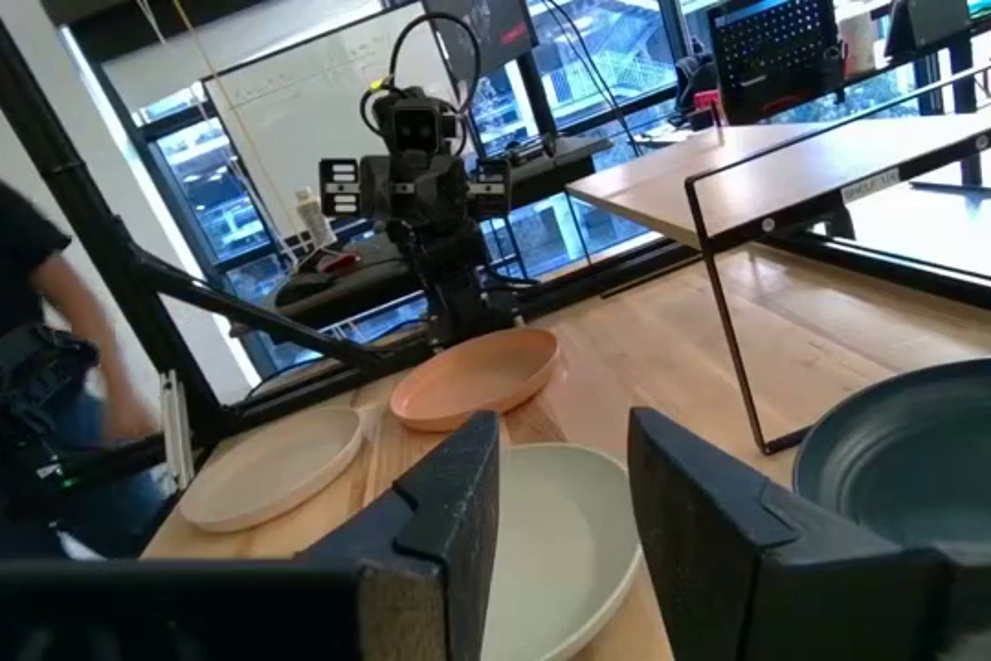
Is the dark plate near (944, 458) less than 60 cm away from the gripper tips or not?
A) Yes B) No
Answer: A
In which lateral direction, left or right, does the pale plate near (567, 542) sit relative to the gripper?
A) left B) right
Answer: B
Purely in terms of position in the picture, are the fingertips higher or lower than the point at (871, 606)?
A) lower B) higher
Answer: B
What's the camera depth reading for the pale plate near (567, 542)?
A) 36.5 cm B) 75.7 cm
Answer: A
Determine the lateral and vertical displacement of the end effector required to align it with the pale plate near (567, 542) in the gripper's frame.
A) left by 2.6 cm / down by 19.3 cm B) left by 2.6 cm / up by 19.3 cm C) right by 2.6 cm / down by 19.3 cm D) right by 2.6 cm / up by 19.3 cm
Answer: C
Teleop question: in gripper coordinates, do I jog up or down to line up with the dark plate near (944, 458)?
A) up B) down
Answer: B
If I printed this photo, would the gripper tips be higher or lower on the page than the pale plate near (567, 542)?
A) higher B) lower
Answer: A
